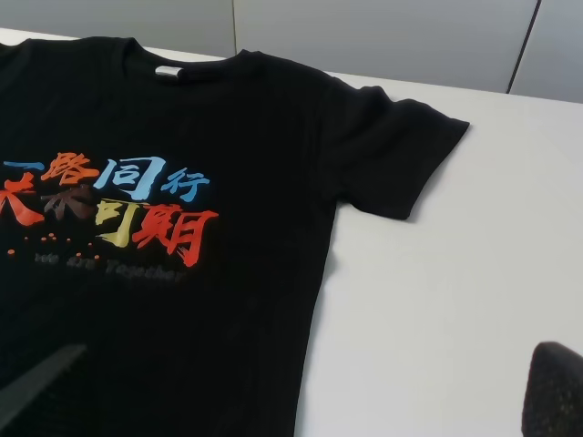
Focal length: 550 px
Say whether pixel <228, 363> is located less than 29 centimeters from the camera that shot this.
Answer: nope
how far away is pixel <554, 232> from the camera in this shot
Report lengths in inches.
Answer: 20.0 inches
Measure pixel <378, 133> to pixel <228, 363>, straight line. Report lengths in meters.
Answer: 0.296 meters
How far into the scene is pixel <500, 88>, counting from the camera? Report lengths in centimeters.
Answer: 75.8 centimeters
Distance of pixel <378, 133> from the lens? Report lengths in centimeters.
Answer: 57.9 centimeters
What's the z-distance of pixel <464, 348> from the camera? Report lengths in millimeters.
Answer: 423 millimeters
